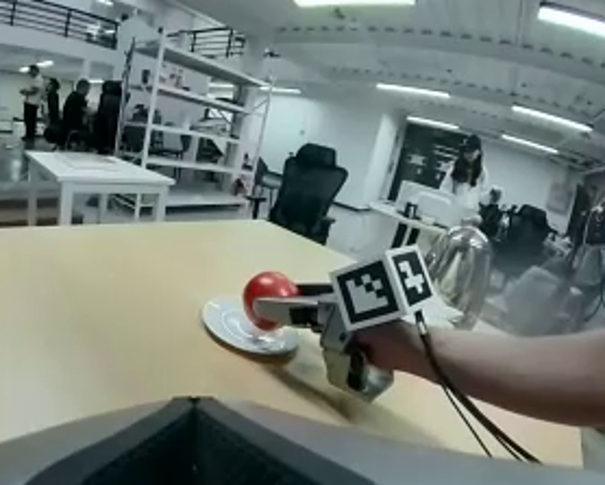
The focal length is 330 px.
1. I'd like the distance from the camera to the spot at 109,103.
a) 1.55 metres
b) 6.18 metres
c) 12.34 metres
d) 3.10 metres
d)
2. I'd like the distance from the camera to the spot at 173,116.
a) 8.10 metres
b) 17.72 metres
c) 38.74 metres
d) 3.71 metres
d)
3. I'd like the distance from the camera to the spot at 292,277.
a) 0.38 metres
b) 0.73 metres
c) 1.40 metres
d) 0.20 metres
b)
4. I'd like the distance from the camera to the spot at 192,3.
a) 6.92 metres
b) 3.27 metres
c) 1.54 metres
b)
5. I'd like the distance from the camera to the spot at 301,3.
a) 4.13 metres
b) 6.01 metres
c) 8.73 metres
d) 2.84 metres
d)
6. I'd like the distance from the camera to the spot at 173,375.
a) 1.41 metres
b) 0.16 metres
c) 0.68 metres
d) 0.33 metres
d)
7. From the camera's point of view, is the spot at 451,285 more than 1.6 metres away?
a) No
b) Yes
a)
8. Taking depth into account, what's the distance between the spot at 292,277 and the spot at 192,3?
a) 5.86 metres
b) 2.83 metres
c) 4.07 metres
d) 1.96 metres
c)
